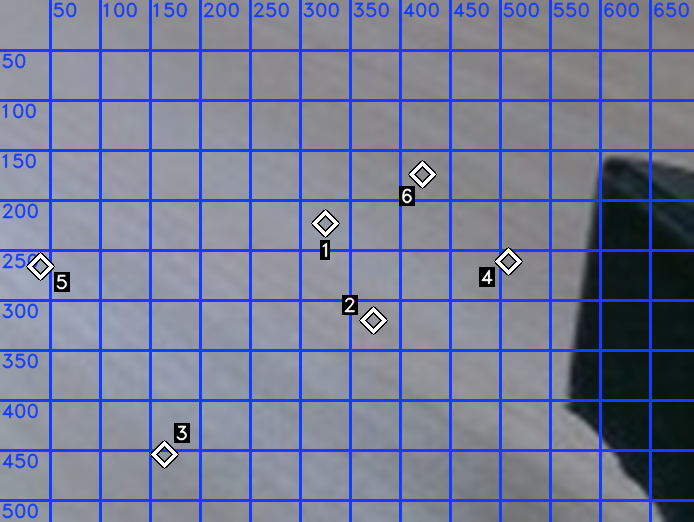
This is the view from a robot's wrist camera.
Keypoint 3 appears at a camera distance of 5.4 inches.
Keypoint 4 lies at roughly 5.9 inches from the camera.
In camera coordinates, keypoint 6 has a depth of 6.1 inches.
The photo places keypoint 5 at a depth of 5.8 inches.
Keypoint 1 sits 6.0 inches from the camera.
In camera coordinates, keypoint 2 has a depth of 5.7 inches.
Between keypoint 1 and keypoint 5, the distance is 1.4 inches.
